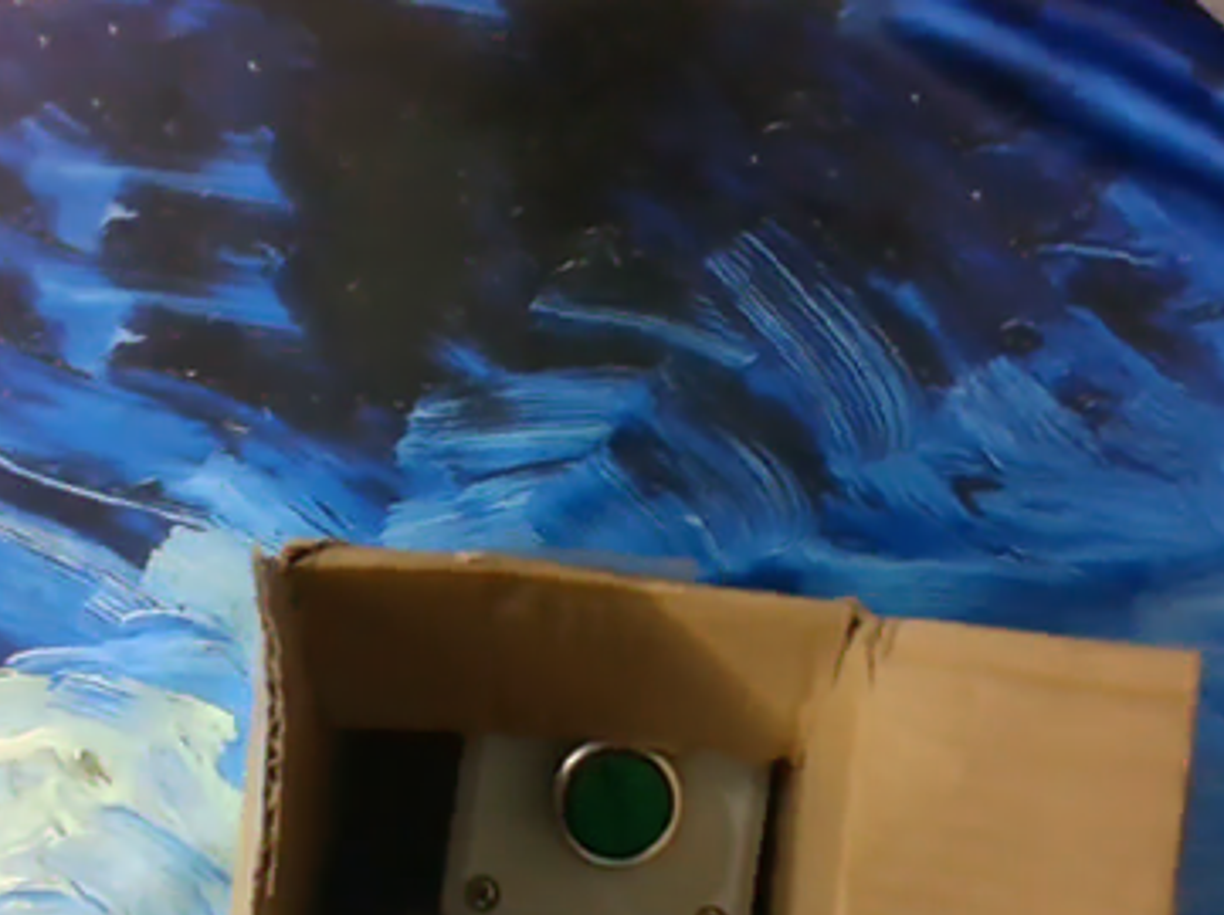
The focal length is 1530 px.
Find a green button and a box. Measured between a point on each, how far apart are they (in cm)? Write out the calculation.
Green button: at (615, 781), depth ≈ 34.1 cm
Box: at (984, 747), depth ≈ 27.8 cm
Difference across the image ≈ 6.6 cm
Depth difference = 34.1 - 27.8 = 6.3 cm
Total distance = sqrt(difference across the image^2 + depth difference^2) = sqrt(6.6^2 + 6.3^2) = 9.1 cm
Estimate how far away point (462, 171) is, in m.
0.416
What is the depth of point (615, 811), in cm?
34.0
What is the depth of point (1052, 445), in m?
0.414
